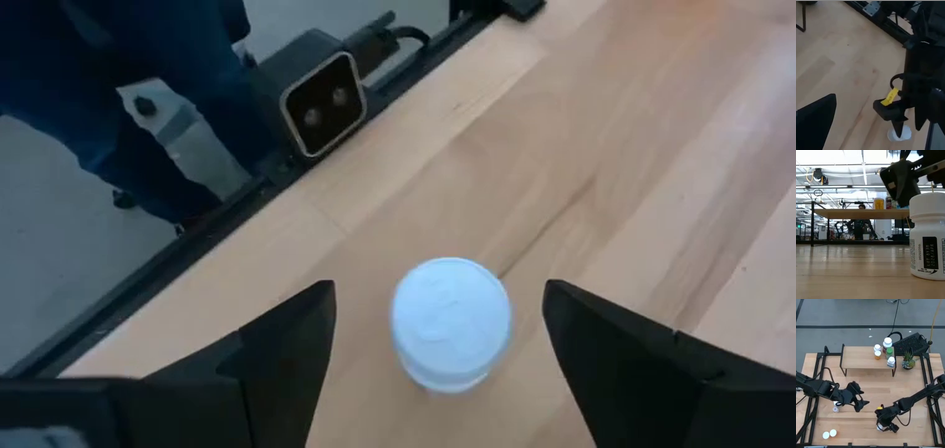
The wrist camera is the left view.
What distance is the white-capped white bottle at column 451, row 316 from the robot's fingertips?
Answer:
0.3 in.
